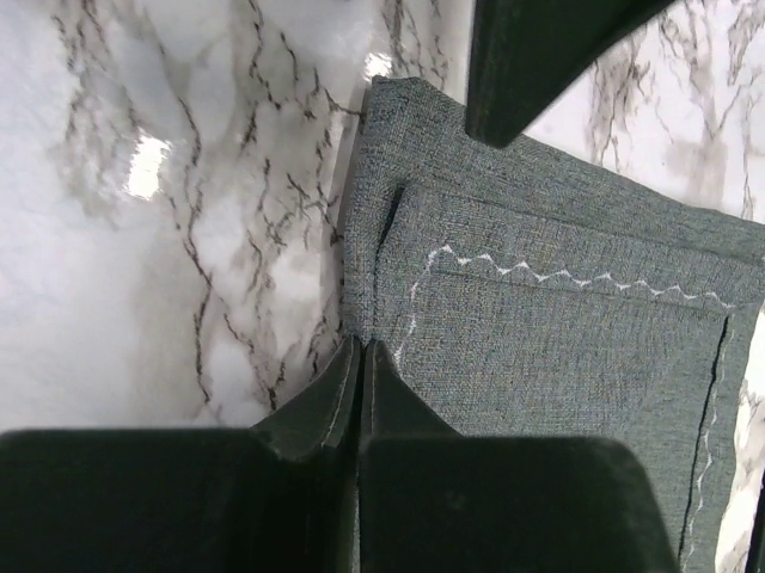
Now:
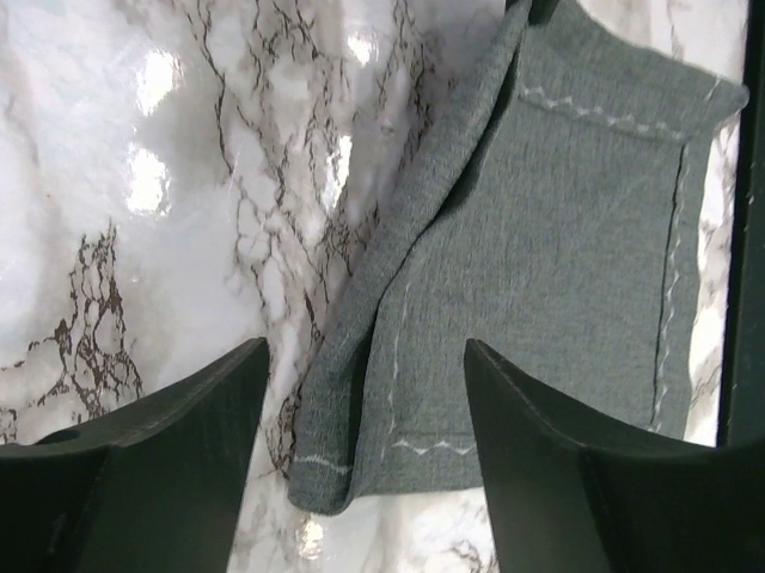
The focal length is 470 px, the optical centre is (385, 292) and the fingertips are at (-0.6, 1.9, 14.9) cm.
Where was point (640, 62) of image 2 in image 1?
[697, 228]
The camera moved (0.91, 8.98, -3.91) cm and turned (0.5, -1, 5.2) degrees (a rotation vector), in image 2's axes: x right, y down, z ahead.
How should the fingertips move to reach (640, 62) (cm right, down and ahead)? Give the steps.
In image 1: (697, 228)
Lens distortion: small
Corrected for the turn = (697, 228) rotated by (-0.5, 1, -5.2) degrees = (701, 203)
Disparity in y = 203 - 62 = 141 px
Pixels from centre = 203 - 292 = -89 px
Depth = (focal length · move down - pixels from centre · move ahead) / disparity = (470 · 8.98 - (-89) · (-3.91)) / 141 = (4220.6 - 347.99) / 141 = 3872.61 / 141 = 27.5 cm
Right of the camera ≈ 15.2 cm
Down from the camera ≈ -13.6 cm
From the fingertips = (right, down, depth) - fingertips = (15.2, -13.6, 27.5) - (-0.6, 1.9, 14.9) = (15.8, -15.5, 12.6) cm
Between the fingers? no
